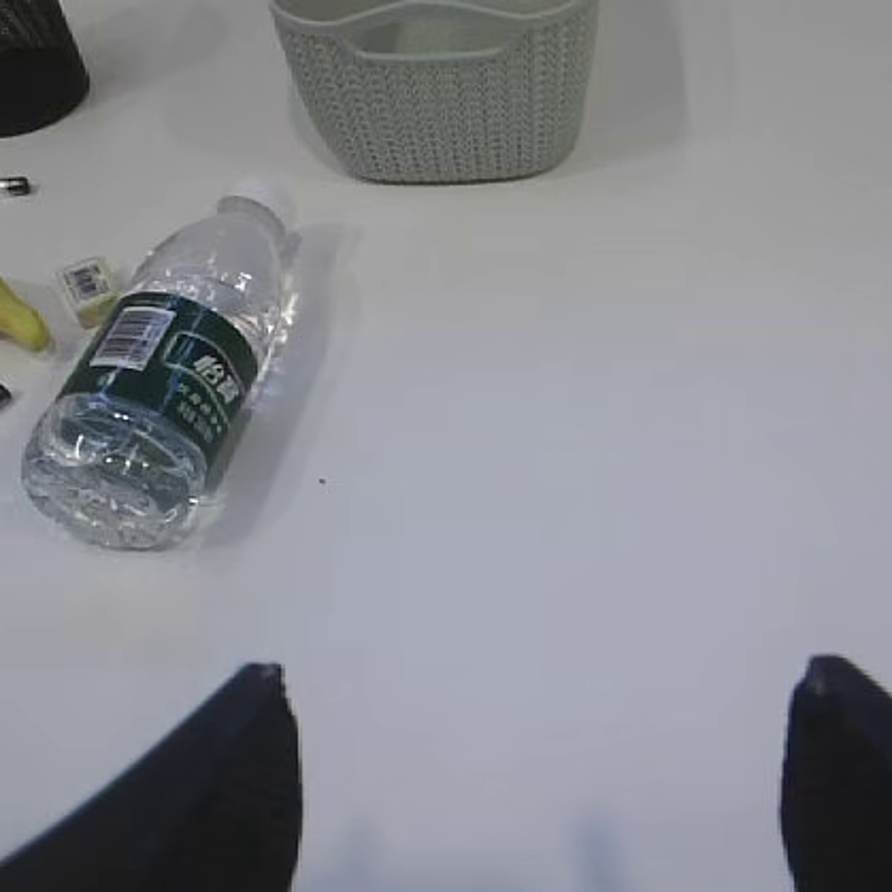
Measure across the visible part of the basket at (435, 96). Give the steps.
True span: about 13.8 cm
Edge pixels: (296, 92), (586, 92)
Span in the image = 586 - 296 = 290 px
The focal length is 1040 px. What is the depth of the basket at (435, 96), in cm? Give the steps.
Distance = focal length * true span / span in the image = 1040 * 13.8 / 290 = 49.5 cm
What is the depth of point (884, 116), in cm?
55.0
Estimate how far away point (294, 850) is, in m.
0.12
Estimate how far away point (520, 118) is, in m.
0.49
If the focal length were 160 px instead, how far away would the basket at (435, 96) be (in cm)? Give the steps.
Distance = focal length * true span / span in the image = 160 * 13.8 / 290 = 7.6 cm
